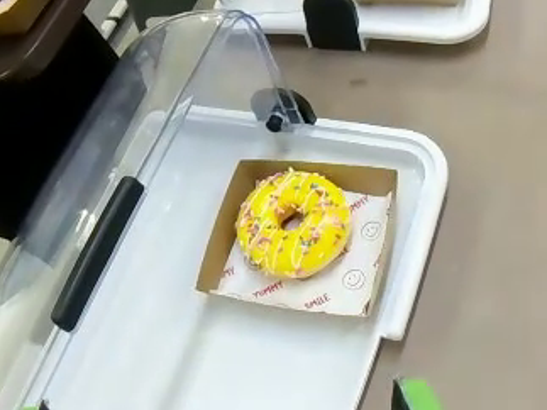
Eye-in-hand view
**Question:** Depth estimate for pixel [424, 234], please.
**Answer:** 464 mm

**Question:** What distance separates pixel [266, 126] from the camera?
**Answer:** 538 mm

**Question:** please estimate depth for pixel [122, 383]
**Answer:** 486 mm

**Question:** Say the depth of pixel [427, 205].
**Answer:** 477 mm

